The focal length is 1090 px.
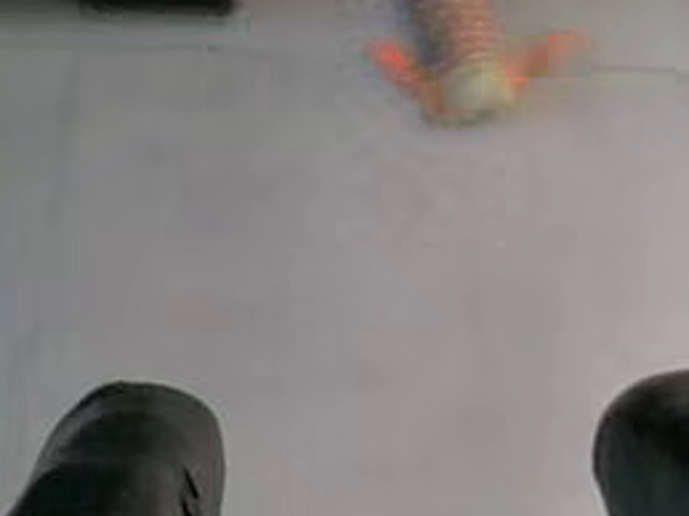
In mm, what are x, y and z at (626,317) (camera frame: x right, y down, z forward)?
(178, 39, 683)

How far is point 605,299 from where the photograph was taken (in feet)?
2.256

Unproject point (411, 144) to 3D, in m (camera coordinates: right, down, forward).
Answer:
(0.044, -0.073, 0.733)

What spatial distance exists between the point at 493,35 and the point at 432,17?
0.047 metres

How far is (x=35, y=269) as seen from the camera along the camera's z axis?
73.9 centimetres

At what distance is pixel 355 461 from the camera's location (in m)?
0.654

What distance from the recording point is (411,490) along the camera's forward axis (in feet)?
2.117

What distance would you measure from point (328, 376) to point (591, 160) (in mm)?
226

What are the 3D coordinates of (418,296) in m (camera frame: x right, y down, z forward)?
(0.047, 0.026, 0.691)

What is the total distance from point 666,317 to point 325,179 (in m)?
0.237

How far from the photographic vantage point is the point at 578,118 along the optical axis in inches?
29.04

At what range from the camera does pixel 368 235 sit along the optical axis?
2.328ft

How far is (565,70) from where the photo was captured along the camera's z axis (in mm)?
752

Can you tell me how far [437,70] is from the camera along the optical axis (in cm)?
73.3

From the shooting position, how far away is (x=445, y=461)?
65.1 centimetres
